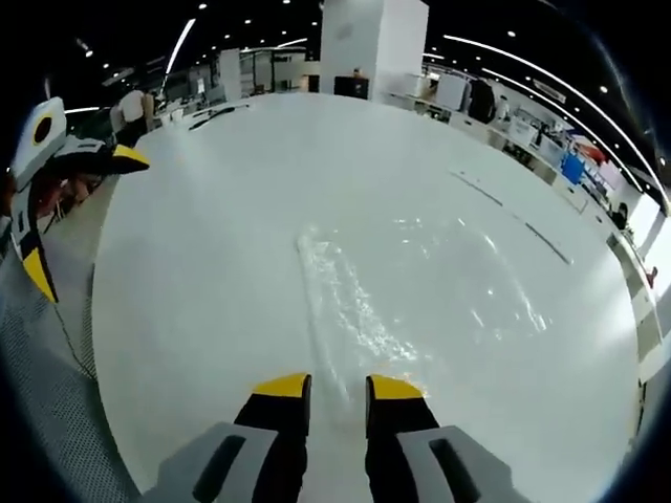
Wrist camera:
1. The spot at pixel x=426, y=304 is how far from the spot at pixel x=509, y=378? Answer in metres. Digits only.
0.102
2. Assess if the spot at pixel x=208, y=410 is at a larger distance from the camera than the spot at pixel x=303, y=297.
No
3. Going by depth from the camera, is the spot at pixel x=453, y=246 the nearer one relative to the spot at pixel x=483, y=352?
No
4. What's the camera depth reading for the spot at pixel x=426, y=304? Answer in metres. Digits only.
0.167
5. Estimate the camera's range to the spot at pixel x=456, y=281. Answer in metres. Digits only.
0.184
